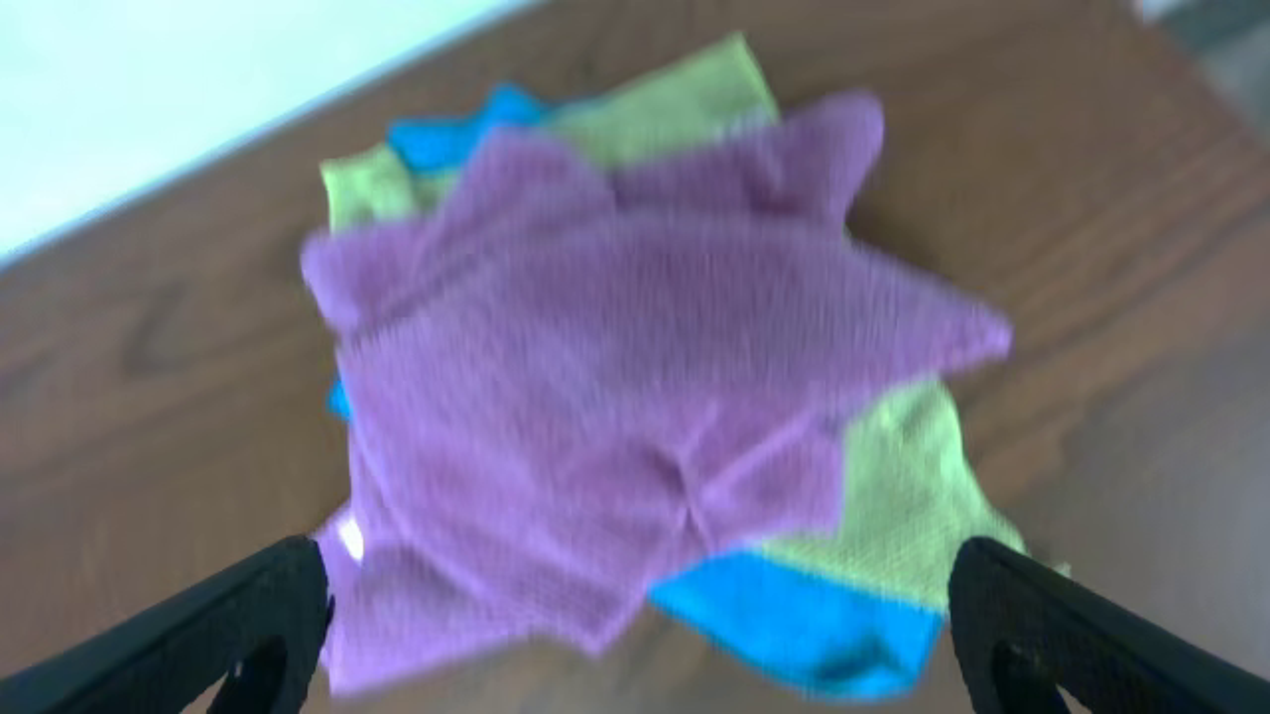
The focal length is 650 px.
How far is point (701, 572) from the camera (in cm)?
27.5
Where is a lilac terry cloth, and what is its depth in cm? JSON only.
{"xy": [628, 334], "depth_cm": 23.3}
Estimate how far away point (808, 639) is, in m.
0.27
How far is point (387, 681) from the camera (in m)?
0.28
